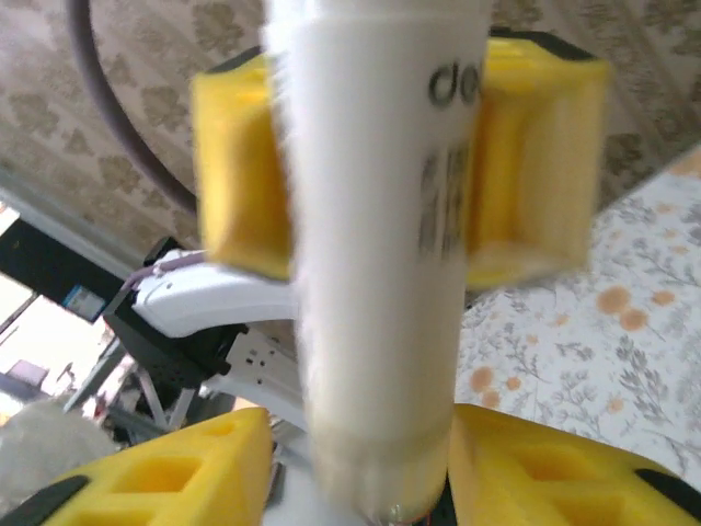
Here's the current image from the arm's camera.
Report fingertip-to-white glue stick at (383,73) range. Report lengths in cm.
7.5
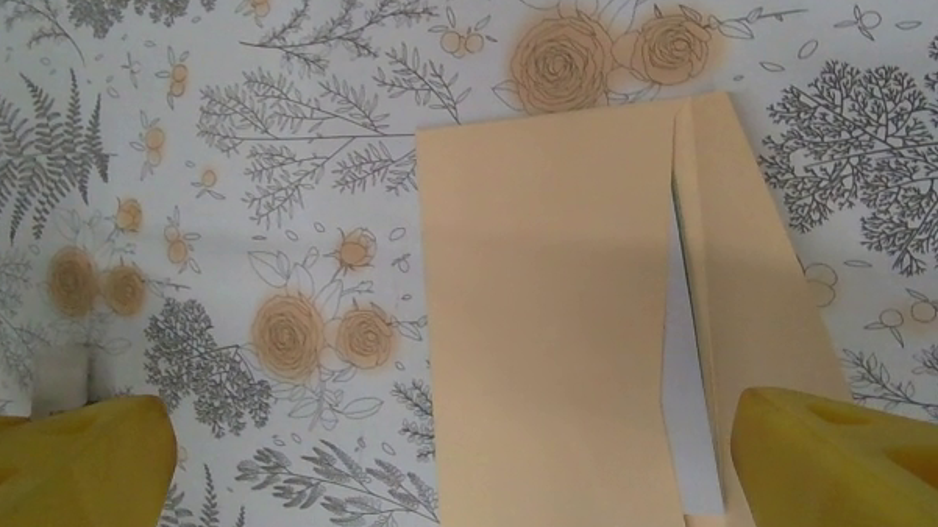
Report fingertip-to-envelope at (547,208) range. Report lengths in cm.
15.4
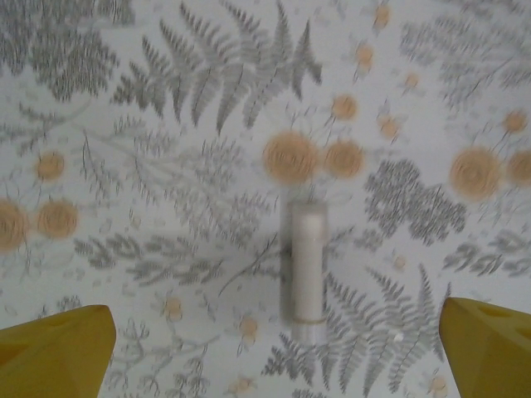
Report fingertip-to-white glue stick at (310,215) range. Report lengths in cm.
13.5
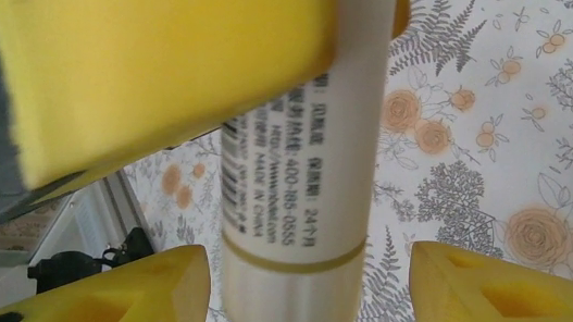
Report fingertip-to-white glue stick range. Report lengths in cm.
4.7
